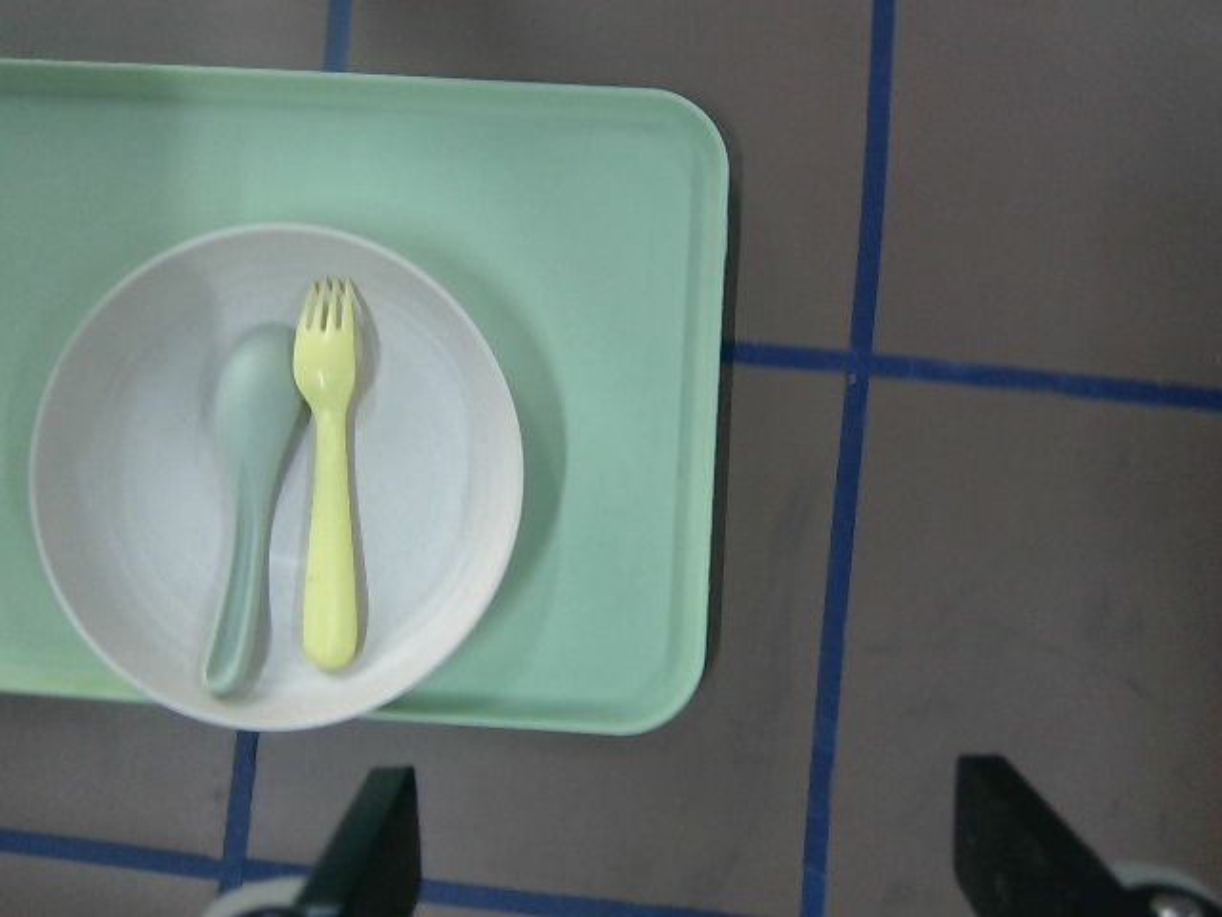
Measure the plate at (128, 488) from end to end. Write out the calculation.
Actual size ≈ 19.9 cm
Edge pixels: (276, 224), (276, 728)
Apparent size = 728 - 224 = 504 px
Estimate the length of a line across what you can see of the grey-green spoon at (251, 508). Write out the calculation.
Actual size ≈ 14.9 cm
Edge pixels: (239, 688), (265, 326)
Apparent size = sqrt((265 - 239)^2 + (688 - 326)^2) = 363 px
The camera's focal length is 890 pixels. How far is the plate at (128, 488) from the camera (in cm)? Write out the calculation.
Depth = focal length * actual size / apparent size = 890 * 19.9 / 504 = 35.1 cm
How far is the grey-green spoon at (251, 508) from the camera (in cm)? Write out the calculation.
Depth = focal length * actual size / apparent size = 890 * 14.9 / 363 = 36.5 cm
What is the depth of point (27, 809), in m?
0.362
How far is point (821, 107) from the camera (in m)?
0.375
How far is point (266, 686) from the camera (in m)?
0.363
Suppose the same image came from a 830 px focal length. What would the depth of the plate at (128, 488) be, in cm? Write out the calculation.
Depth = focal length * actual size / apparent size = 830 * 19.9 / 504 = 32.8 cm
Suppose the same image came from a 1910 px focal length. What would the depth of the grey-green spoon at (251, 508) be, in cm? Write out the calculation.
Depth = focal length * actual size / apparent size = 1910 * 14.9 / 363 = 78.4 cm
